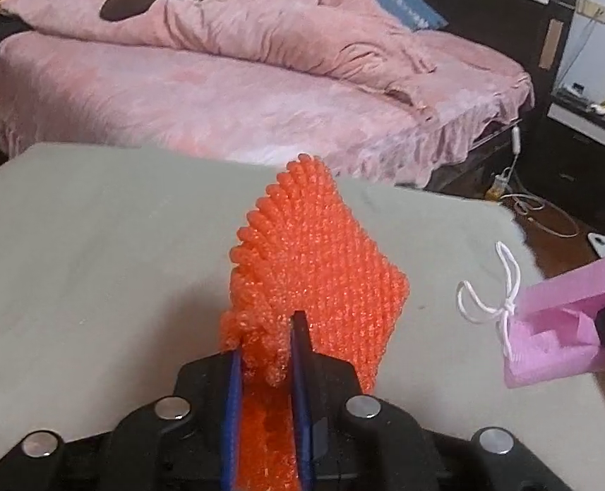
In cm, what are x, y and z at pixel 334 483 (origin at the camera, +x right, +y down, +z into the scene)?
(0.6, 4.1, 6.7)

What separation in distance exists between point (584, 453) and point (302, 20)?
1036 mm

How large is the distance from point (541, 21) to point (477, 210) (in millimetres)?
1904

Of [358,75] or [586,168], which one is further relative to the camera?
[586,168]

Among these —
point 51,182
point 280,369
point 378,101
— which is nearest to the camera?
point 280,369

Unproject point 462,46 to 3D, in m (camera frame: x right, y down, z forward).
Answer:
(0.769, -0.912, 1.785)

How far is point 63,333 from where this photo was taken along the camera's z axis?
0.245 meters

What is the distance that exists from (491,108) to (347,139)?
35.48 inches

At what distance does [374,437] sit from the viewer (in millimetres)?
72

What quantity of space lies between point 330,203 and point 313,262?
0.036m

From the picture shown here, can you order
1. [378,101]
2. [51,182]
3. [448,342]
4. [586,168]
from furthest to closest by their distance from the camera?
1. [586,168]
2. [378,101]
3. [51,182]
4. [448,342]

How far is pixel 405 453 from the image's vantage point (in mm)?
67

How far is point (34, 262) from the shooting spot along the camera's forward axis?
28.7cm

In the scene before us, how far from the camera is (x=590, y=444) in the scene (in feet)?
0.768

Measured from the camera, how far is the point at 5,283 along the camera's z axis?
26.3 centimetres

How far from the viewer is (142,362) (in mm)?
244

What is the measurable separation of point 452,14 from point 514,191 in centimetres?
101.8

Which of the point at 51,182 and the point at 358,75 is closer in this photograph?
the point at 51,182

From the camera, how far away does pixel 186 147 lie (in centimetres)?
59.8

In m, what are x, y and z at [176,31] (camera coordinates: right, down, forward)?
(-0.331, -0.571, 1.020)

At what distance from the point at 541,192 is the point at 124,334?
1.967m

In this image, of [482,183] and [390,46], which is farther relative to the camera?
[482,183]

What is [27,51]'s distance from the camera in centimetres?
96.5
